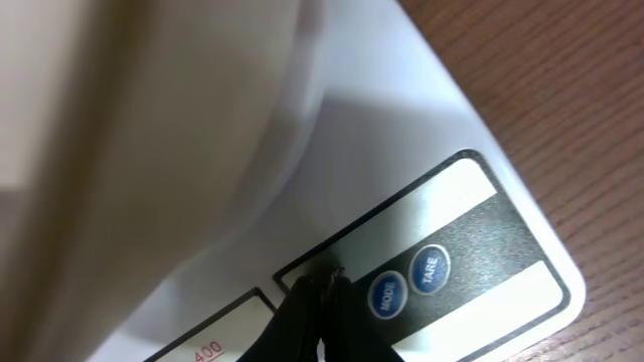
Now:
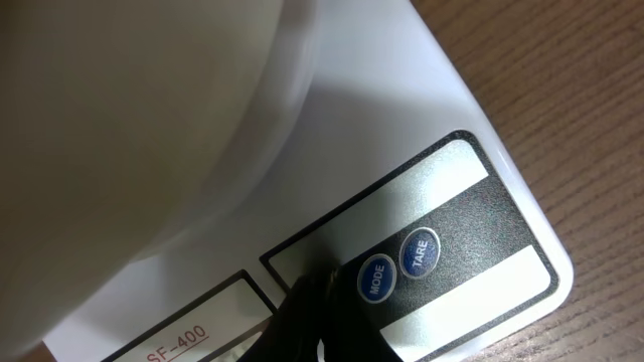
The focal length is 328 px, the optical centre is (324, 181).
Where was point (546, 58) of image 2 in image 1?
[552, 74]
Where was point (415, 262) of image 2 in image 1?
[425, 279]
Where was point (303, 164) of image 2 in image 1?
[313, 184]
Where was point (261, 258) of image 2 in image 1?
[273, 277]
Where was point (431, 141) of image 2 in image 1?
[438, 159]
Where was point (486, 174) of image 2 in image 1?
[494, 191]
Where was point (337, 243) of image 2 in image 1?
[347, 262]
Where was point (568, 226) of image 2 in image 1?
[579, 240]
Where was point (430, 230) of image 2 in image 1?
[439, 247]
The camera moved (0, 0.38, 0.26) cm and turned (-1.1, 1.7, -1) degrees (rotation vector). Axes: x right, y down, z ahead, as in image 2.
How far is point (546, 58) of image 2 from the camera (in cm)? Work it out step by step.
Same point in image 1: (552, 74)
Lens distortion: small
With the camera's turn undone = (552, 74) rotated by (1.1, -1.7, 1) degrees = (541, 73)
Parallax in y = 73 − 58 = 15 px
Pixels from centre = 73 − 181 = -108 px
Depth = (focal length × move down − pixels from centre × move ahead) ÷ parallax = (328 × 0.38 − (-108) × 0.26) ÷ 15 = (124.64 − (-28.08)) ÷ 15 = 152.72 ÷ 15 = 10.2 cm
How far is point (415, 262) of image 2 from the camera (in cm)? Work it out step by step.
Same point in image 1: (425, 279)
Lens distortion: small
With the camera's turn undone = (425, 279) rotated by (1.1, -1.7, 1) degrees = (412, 273)
Parallax in y = 273 − 262 = 11 px
Pixels from centre = 273 − 181 = 92 px
Depth = (focal length × move down − pixels from centre × move ahead) ÷ parallax = (328 × 0.38 − 92 × 0.26) ÷ 11 = (124.64 − 23.92) ÷ 11 = 100.72 ÷ 11 = 9.2 cm
